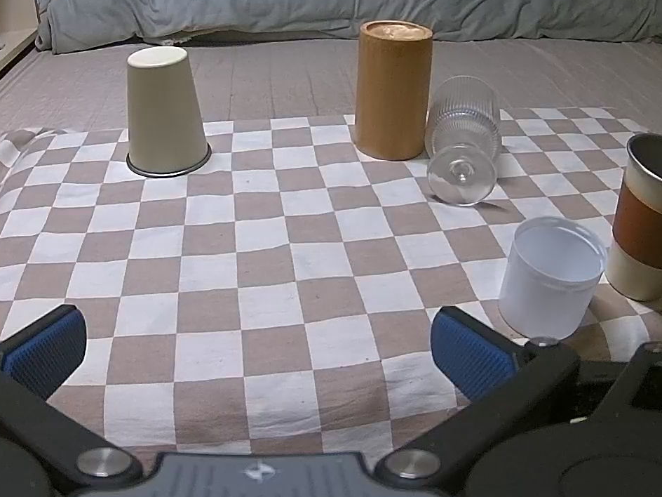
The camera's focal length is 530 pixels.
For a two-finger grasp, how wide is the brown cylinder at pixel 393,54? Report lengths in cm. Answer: 6.8
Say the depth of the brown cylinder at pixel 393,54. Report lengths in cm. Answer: 44.2
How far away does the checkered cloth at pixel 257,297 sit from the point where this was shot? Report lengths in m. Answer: 0.347
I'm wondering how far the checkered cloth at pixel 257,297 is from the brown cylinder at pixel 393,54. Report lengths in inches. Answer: 9.7
